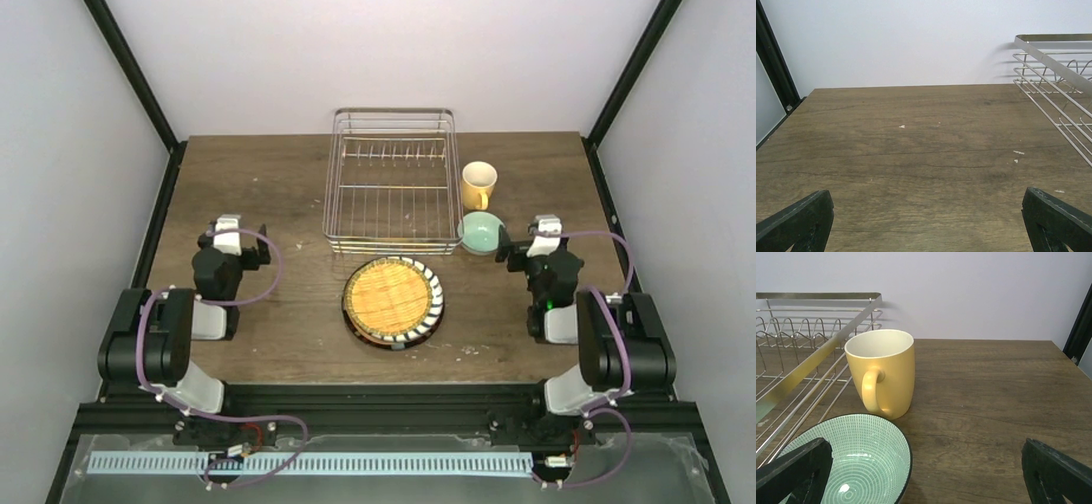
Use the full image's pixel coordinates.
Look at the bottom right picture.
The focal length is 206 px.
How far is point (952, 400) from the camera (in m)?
0.307
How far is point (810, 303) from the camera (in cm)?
45.6
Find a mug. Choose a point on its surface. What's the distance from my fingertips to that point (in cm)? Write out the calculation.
Where the fingertips would meet: pixel (926, 451), depth ≈ 9.5 cm
Mug: pixel (884, 370), depth ≈ 21.7 cm
Ahead = object depth - fingertip depth = 21.7 - 9.5 = 12.2 cm
Right of the fingertips ≈ -4.2 cm
Down from the fingertips ≈ -4.2 cm
Total distance = sqrt(ahead^2 + right^2 + down^2) = sqrt(12.2^2 + (-4.2)^2 + (-4.2)^2) = 13.6 cm
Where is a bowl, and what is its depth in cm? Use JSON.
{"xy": [856, 462], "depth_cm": 20.1}
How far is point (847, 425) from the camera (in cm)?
20.2
